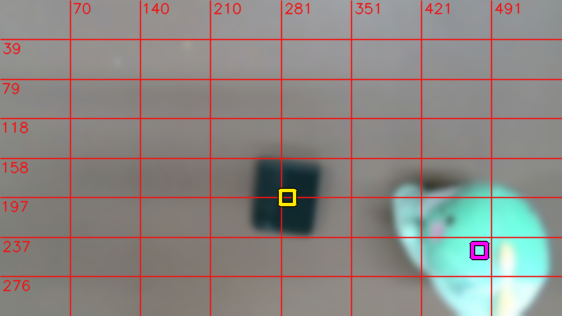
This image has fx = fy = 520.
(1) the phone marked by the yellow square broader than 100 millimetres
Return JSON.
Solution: {"value": false}
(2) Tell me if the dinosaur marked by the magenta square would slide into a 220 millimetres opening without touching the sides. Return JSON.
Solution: {"value": true}
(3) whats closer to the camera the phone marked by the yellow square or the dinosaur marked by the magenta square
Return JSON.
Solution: {"value": "dinosaur"}
